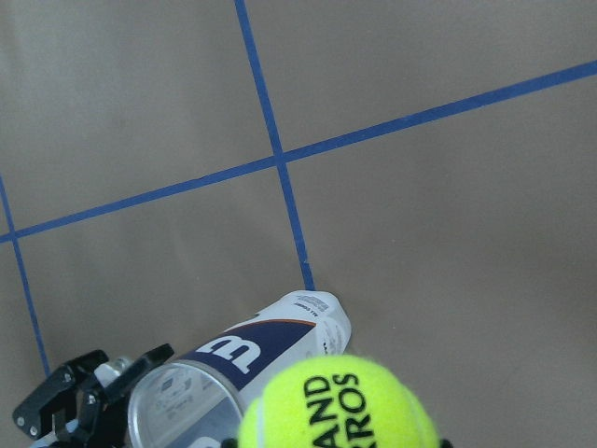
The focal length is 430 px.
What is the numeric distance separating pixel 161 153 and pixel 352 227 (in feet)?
0.725

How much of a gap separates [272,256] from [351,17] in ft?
0.755

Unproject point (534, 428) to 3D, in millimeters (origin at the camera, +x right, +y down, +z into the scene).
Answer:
(197, 172, 356)

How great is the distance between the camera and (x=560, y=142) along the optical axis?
0.330 metres

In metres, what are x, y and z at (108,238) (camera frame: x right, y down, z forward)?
(-0.221, 0.019, 0.501)

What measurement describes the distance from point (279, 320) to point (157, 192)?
0.238m

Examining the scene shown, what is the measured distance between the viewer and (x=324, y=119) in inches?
15.48

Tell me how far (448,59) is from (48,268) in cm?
51.4

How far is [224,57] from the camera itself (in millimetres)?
423

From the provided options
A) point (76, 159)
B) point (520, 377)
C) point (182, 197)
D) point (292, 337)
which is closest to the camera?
point (292, 337)

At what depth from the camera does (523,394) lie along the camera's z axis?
357 mm

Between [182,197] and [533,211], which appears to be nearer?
[533,211]

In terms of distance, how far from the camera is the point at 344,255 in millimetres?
400

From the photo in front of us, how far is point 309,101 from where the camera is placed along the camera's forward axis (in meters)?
0.396

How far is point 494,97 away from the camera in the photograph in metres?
0.342

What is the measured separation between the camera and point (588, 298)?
0.332 metres

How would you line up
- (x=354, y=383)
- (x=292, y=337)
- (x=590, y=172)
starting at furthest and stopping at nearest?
(x=590, y=172) > (x=292, y=337) > (x=354, y=383)

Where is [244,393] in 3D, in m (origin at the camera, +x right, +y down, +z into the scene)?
(-0.028, 0.088, 0.222)

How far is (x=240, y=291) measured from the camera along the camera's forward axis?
44.5 centimetres

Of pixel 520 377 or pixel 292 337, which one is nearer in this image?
pixel 292 337

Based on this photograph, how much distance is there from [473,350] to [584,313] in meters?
0.089

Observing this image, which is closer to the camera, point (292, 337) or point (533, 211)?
point (292, 337)

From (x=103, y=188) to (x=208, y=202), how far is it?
141 millimetres
